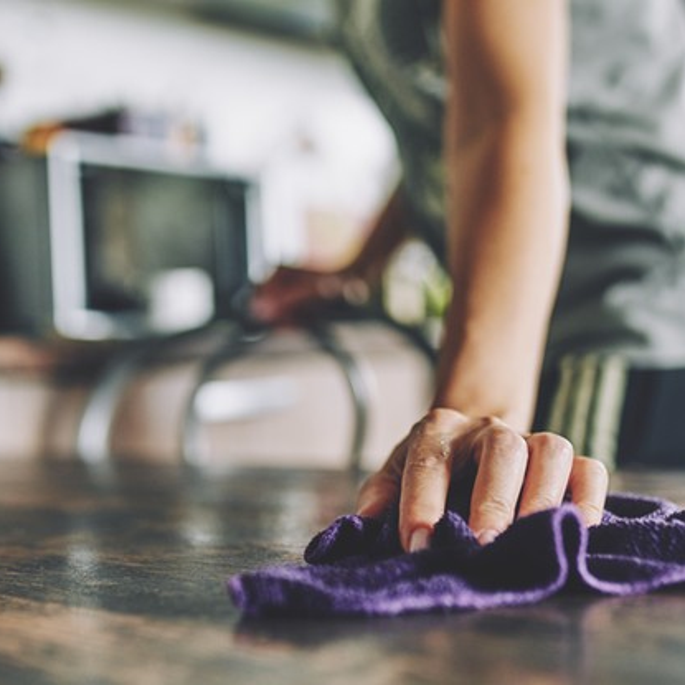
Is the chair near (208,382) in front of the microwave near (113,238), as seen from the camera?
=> Yes
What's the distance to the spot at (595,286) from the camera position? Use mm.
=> ~1433 millimeters
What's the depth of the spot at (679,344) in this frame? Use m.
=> ~1.406 meters
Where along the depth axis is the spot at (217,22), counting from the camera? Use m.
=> ~3.447 meters
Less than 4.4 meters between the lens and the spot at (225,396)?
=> Yes
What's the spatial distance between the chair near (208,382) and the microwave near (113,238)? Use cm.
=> ~89.8 centimeters
